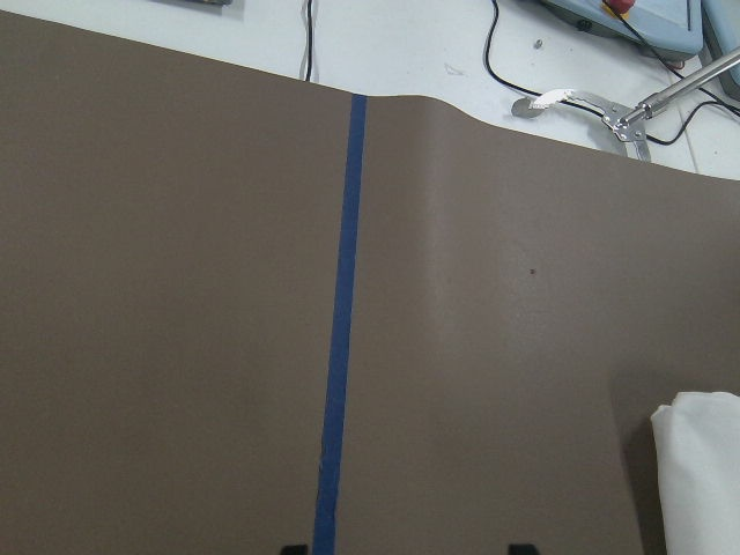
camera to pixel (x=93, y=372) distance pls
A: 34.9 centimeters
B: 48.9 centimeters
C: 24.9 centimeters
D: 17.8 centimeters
C

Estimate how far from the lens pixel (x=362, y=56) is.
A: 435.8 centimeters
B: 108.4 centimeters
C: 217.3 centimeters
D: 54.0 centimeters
D

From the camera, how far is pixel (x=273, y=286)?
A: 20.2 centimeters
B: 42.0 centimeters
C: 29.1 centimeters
C

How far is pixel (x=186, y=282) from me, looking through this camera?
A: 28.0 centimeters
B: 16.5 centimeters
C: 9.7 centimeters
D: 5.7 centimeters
A

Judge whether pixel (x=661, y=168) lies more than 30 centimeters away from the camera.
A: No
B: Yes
B

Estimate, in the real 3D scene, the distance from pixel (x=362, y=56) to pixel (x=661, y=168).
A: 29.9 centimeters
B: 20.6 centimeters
A

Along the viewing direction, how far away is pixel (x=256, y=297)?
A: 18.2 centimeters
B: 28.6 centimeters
B

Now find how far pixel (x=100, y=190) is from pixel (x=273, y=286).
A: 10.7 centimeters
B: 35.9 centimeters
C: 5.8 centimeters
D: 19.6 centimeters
A

